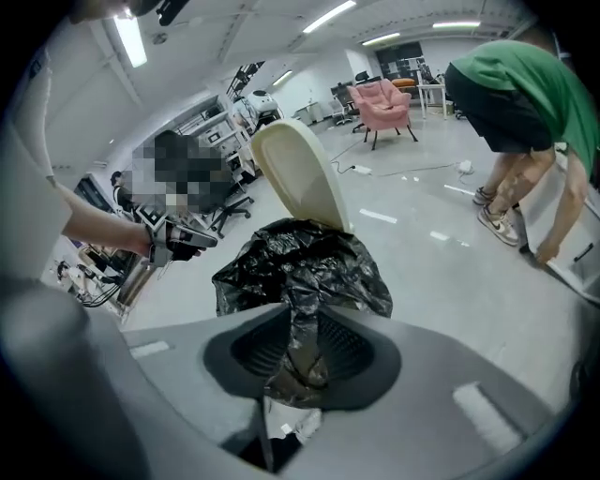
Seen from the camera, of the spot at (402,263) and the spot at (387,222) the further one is the spot at (387,222).
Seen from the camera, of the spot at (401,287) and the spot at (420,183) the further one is the spot at (420,183).
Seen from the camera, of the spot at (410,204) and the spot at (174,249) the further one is the spot at (410,204).
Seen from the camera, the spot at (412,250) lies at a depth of 22.7 inches.
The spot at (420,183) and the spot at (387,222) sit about 19.8 inches from each other.
